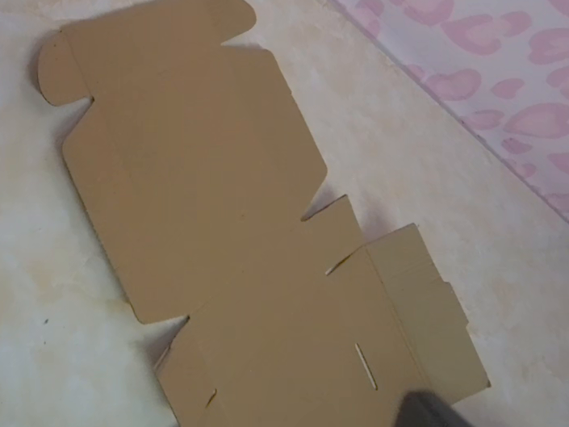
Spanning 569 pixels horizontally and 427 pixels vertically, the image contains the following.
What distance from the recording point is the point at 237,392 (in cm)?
39.9

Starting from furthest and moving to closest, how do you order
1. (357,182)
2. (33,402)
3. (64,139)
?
(357,182) → (64,139) → (33,402)

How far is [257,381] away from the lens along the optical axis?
1.356 ft

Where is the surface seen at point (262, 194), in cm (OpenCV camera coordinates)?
(-2.1, -1.5, 45.2)

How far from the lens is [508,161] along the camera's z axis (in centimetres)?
86.5

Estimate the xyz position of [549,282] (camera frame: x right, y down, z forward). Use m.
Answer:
(0.320, 0.070, 0.832)

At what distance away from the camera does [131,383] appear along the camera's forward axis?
0.34m

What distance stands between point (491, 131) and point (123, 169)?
59.6cm

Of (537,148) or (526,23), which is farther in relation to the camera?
(537,148)

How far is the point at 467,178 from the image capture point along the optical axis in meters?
0.73

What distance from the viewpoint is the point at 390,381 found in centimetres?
52.2

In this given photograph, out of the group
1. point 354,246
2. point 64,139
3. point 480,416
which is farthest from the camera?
point 480,416

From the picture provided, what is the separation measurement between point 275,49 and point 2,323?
334 mm

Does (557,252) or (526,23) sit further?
(557,252)

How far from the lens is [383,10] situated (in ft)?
2.11

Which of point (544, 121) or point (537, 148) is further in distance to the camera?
point (537, 148)

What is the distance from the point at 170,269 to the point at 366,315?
0.20 meters

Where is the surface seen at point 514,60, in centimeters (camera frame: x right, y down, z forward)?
(25.4, -17.1, 69.7)

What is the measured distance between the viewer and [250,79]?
1.538 ft

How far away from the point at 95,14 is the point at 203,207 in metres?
0.15

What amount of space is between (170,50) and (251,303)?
7.42 inches

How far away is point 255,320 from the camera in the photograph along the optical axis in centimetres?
42.2

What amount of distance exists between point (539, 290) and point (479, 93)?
0.787ft
